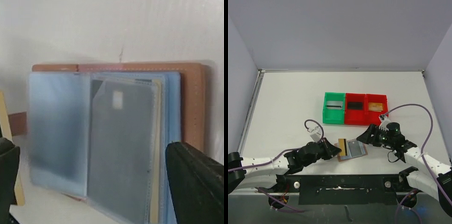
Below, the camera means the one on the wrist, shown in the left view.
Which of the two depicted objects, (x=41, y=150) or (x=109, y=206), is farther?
(x=41, y=150)

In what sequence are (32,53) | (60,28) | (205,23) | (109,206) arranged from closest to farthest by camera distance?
(205,23), (109,206), (60,28), (32,53)

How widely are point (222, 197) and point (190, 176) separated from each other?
0.028 metres

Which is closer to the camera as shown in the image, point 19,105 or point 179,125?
point 179,125

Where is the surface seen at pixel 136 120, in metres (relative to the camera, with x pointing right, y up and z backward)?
(0.014, -0.005, -0.199)

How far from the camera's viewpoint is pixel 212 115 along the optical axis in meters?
0.175

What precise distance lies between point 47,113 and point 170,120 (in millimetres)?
112

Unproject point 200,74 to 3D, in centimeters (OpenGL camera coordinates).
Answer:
(4.5, 1.9, -17.2)

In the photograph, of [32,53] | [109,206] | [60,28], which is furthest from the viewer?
[32,53]

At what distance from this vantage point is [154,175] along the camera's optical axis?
193 mm

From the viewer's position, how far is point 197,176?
0.107m

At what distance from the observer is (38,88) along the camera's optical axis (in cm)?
26.6

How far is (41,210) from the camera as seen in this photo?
0.975 feet

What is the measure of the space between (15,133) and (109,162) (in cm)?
12.7

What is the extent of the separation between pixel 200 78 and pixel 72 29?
0.373 feet

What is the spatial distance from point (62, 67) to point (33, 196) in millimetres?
126

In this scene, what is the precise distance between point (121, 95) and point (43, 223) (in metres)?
0.157

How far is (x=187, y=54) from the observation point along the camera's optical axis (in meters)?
0.182

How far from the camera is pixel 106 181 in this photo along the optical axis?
0.728ft

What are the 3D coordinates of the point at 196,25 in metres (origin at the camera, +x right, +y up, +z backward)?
(0.045, 0.046, -0.178)

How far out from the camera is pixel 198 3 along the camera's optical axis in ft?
0.576

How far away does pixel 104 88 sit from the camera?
21.7cm

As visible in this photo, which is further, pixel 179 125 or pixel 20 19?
pixel 20 19
